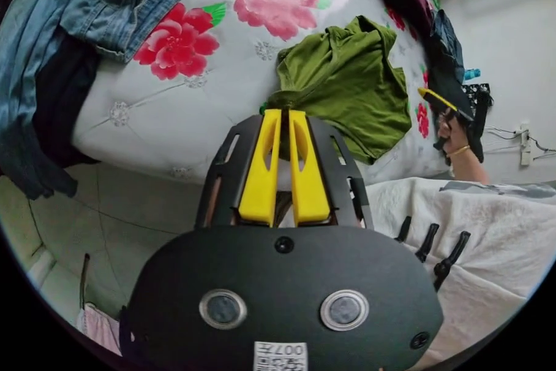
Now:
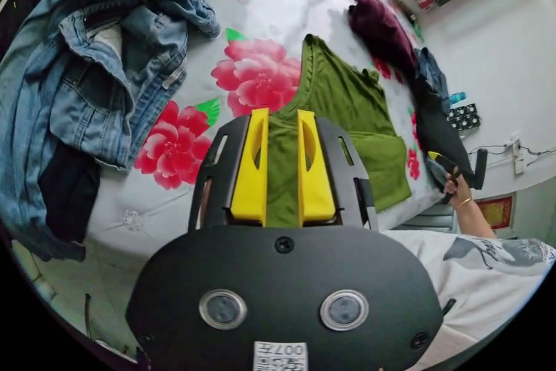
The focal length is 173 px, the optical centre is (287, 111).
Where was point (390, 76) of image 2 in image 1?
[404, 28]
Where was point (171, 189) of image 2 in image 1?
[166, 80]
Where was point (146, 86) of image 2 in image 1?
out of view
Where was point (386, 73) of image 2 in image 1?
[400, 24]
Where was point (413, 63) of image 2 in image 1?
[428, 21]
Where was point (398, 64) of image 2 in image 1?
[413, 20]
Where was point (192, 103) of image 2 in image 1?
[199, 5]
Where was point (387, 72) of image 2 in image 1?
[401, 23]
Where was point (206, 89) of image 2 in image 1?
out of view
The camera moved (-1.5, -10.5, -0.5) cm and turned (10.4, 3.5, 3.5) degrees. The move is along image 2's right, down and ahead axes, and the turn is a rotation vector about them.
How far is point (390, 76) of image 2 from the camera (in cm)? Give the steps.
In image 1: (404, 28)
Lens distortion: too large to triangulate
Depth by eye ≈ 64.8 cm
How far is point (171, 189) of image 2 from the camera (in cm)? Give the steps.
In image 1: (166, 80)
Lens distortion: too large to triangulate
Depth by eye ≈ 19.5 cm
